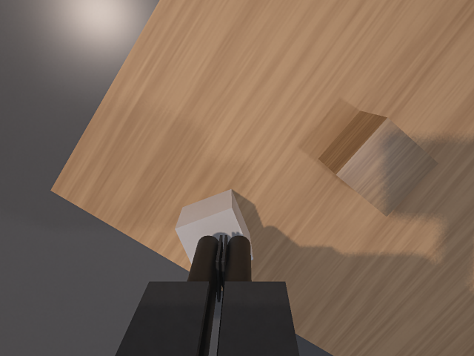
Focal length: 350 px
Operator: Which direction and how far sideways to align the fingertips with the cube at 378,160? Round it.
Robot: My estimate is 0.07 m to the right.
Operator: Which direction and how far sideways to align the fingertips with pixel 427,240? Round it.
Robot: My estimate is 0.11 m to the right.
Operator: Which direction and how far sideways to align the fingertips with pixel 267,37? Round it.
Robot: My estimate is 0.02 m to the right.
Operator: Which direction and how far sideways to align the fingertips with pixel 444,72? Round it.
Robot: My estimate is 0.11 m to the right.
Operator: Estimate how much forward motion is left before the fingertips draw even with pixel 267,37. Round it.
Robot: Around 0.04 m forward.
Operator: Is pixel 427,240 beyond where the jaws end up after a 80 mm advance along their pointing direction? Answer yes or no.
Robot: No.
